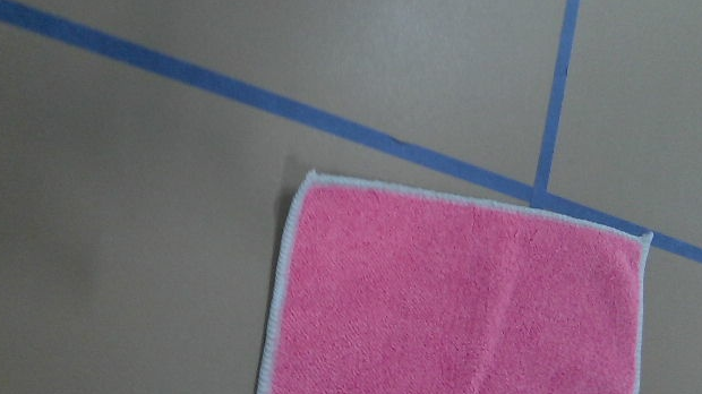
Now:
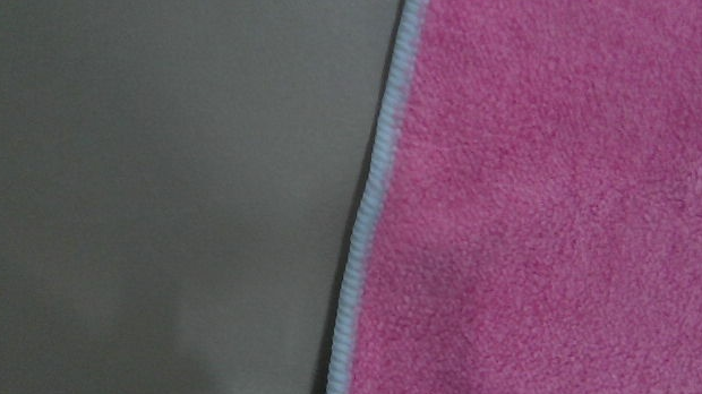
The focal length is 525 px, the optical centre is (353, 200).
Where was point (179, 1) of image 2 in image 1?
[123, 387]
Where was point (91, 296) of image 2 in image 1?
out of view
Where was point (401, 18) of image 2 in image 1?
[262, 363]
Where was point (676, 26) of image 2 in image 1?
[441, 319]
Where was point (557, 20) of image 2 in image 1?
[361, 337]
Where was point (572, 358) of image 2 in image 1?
out of view
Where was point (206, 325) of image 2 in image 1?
out of view
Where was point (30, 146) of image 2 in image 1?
out of view
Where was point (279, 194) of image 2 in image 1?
out of view
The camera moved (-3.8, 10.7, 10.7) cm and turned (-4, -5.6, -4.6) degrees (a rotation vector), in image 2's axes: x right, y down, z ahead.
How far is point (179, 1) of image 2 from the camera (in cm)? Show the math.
In image 1: (123, 387)
Lens distortion: small
Corrected for the turn = (123, 387) rotated by (4, 5.6, 4.6) degrees = (174, 325)
Disparity in y = 325 − 1 = 324 px
Pixels from centre = 325 − 200 = 125 px
Depth = (focal length × move down − pixels from centre × move ahead) / disparity = (525 × 10.7 − 125 × 10.7) / 324 = (5617.5 − 1337.5) / 324 = 4280 / 324 = 13.2 cm
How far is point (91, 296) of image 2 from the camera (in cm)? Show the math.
In image 1: out of view, so can't triangulate
Estimated depth ≈ 13.2 cm
